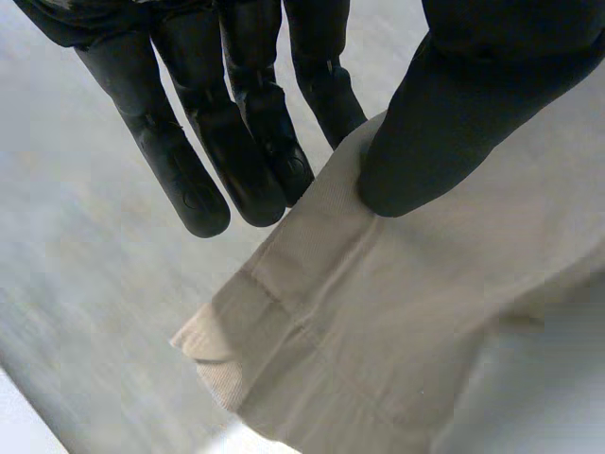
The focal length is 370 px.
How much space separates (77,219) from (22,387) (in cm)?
28.2

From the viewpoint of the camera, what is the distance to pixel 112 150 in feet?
2.118

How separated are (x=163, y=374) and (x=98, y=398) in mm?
109

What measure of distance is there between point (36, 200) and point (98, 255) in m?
0.140

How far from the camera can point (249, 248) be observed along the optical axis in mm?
665

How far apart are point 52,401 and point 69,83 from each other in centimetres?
53.8

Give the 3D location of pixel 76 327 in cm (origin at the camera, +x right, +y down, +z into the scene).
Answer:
(-38.0, 16.4, 61.6)

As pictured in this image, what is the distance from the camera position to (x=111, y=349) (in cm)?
62.1

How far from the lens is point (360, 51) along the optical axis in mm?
724

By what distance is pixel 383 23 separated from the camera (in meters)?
0.735

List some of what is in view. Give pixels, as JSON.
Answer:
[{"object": "shorts", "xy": [378, 323]}]

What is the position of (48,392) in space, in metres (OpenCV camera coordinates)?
(-0.417, 0.265, 0.602)

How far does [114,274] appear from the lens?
2.068ft

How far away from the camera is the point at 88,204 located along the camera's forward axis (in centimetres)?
63.3

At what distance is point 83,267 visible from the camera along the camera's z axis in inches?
24.59
